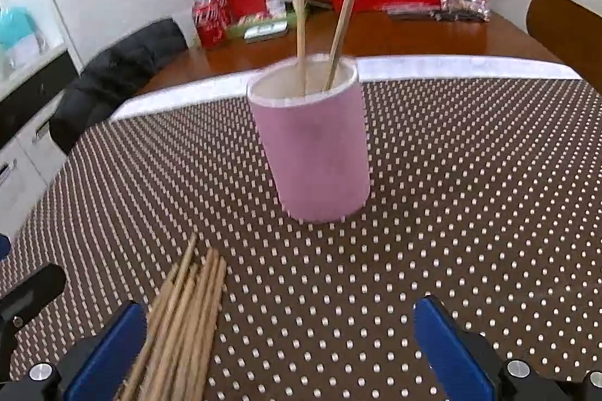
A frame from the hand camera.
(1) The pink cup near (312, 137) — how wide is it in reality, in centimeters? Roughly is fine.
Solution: 7 cm, roughly.
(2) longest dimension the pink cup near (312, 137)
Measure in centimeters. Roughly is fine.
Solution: Roughly 13 cm at its longest.
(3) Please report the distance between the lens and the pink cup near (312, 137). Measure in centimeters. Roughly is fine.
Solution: Close to 22 cm.
